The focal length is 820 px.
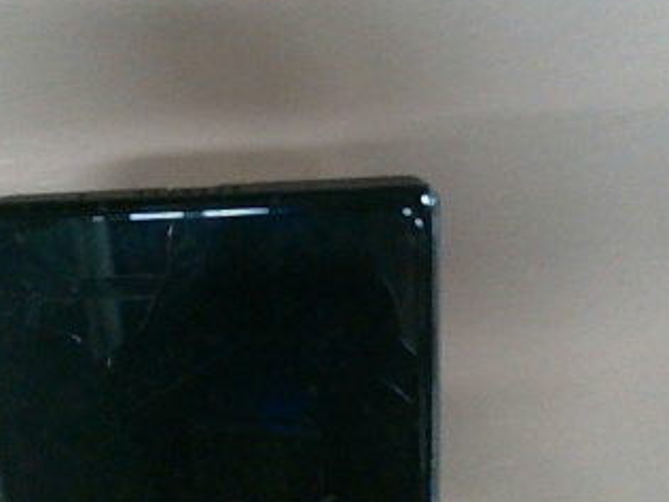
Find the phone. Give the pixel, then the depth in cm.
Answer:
(212,439), 12.5 cm

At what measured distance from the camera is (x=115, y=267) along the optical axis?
11.8 cm

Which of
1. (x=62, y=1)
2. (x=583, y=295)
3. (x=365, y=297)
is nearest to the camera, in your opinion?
(x=365, y=297)

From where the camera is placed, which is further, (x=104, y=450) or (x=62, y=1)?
(x=62, y=1)

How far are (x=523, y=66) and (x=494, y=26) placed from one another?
1.1 cm

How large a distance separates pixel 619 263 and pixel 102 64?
125 mm

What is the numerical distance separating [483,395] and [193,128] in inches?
3.77

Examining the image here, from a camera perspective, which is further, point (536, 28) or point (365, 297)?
point (536, 28)

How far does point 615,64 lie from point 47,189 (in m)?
0.126

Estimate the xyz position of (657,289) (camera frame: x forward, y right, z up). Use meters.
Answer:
(0.198, 0.076, -0.009)

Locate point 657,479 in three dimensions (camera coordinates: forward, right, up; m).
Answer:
(0.216, 0.085, -0.060)

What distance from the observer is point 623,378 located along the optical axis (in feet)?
0.673

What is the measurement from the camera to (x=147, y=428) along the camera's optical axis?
124 millimetres

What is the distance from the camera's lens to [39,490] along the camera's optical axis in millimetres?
126

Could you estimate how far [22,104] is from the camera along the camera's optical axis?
0.174 m

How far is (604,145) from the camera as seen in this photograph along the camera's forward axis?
185mm

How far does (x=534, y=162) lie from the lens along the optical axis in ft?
0.608

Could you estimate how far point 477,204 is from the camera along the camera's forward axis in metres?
0.188
